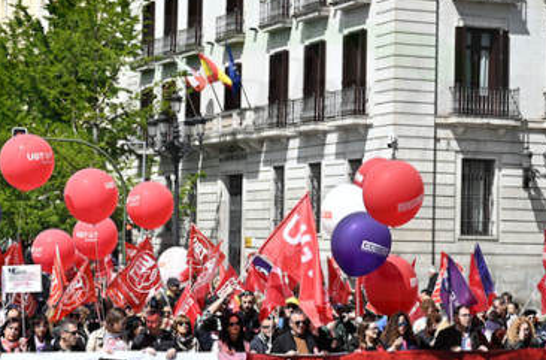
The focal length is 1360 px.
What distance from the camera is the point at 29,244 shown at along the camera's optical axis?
1664 inches

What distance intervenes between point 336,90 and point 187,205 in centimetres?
1083

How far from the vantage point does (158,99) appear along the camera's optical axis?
163 feet

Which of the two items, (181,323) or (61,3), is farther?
(61,3)

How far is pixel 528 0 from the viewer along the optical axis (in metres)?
37.4

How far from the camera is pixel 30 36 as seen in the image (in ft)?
146

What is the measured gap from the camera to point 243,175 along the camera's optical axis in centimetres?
4415

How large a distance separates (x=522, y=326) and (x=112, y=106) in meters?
27.6

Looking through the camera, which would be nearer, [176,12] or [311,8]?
[311,8]

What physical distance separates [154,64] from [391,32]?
1764 centimetres

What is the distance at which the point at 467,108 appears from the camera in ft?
120

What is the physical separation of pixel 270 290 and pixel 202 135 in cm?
2516

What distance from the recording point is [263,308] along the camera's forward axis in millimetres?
22244

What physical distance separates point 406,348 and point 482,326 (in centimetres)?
231

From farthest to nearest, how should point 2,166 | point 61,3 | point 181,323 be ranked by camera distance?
point 61,3
point 2,166
point 181,323

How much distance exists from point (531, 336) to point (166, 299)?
1129 cm

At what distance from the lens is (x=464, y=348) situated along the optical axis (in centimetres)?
1702

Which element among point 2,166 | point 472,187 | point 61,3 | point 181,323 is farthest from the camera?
point 61,3

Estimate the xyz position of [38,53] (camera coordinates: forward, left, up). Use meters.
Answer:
(44.35, 7.72, 4.17)

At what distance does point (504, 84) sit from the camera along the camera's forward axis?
37.1 metres

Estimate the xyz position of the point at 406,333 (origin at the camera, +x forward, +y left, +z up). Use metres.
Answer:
(18.08, -1.77, -2.03)

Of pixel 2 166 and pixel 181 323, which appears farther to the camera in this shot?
pixel 2 166

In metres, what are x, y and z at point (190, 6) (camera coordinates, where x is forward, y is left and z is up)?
(48.90, 2.99, 6.25)
